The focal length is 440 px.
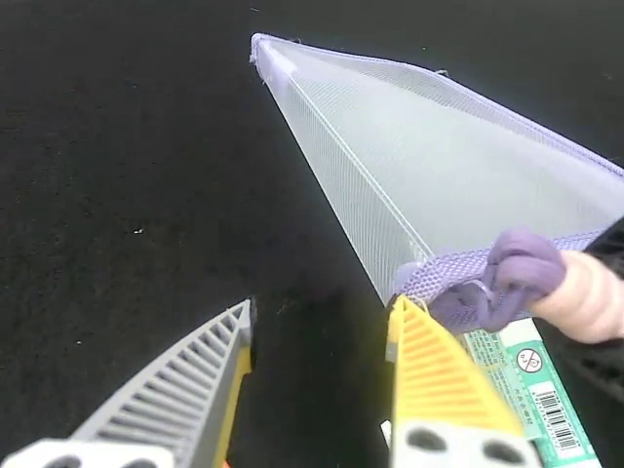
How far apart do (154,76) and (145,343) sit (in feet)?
0.585

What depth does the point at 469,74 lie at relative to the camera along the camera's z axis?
0.312 meters

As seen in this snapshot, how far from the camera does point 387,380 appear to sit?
0.204 meters

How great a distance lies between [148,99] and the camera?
28.3cm

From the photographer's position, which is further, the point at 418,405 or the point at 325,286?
the point at 325,286

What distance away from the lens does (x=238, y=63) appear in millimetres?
304

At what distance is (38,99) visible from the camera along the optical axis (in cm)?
27.7

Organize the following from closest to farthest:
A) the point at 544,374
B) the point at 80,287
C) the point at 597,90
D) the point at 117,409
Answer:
the point at 117,409 → the point at 544,374 → the point at 80,287 → the point at 597,90

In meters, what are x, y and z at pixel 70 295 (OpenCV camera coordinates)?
(-0.110, 0.033, 0.214)

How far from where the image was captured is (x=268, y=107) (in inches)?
11.25

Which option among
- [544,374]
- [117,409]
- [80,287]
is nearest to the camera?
[117,409]

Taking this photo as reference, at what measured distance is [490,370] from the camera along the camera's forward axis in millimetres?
167

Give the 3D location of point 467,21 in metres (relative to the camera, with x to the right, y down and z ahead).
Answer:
(0.128, -0.158, 0.342)

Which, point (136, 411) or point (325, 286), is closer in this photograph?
point (136, 411)

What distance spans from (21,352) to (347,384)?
147 millimetres

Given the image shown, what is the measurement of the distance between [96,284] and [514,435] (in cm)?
19.7

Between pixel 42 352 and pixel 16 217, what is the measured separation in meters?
0.078

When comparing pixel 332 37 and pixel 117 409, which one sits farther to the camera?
pixel 332 37

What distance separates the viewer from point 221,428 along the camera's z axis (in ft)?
0.312

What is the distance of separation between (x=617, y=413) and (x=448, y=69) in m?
0.230

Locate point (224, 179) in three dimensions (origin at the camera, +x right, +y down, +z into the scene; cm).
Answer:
(-4.4, -2.8, 25.6)

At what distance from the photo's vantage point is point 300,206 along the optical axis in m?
0.250
